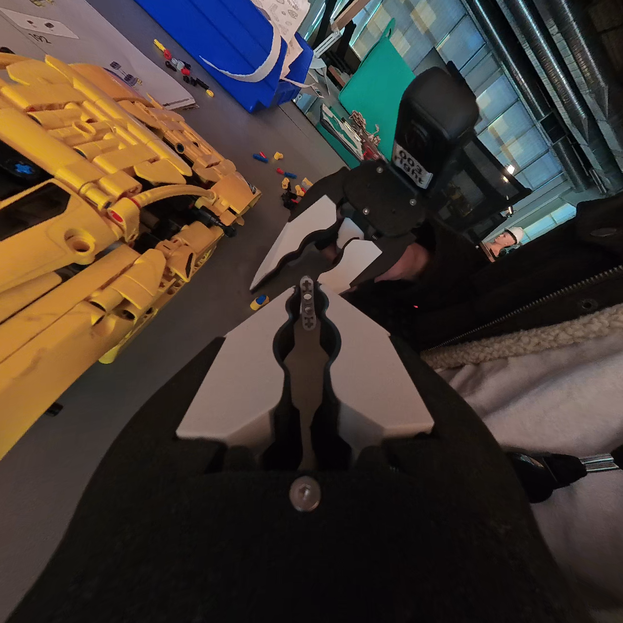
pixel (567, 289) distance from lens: 23.9 cm
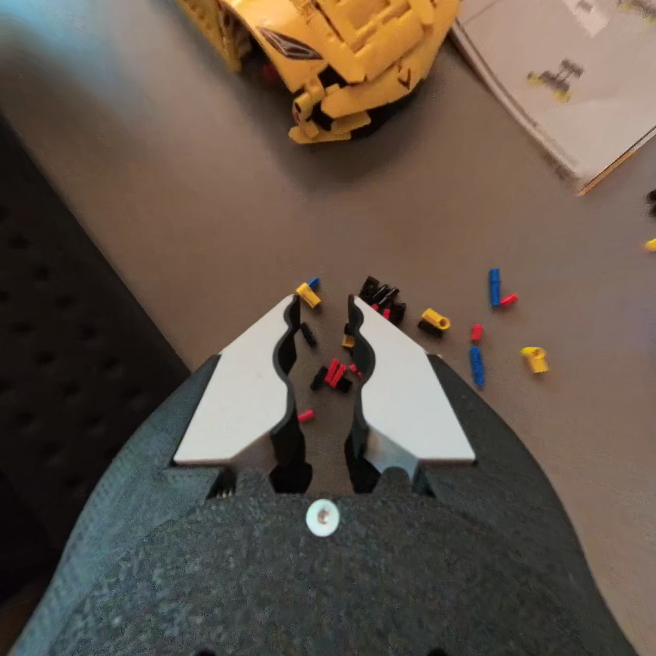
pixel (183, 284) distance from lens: 17.7 cm
